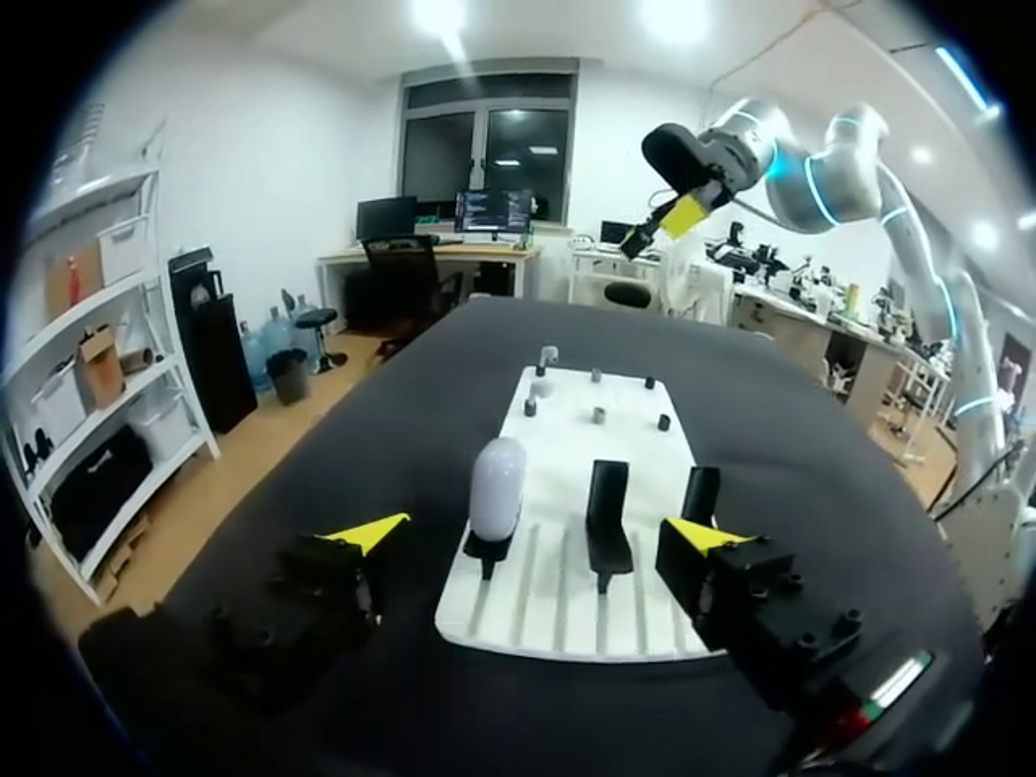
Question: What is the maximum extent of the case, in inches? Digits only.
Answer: 2.0

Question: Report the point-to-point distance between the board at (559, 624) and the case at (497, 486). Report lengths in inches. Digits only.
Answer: 2.9

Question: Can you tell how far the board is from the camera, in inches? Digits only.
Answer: 5.3

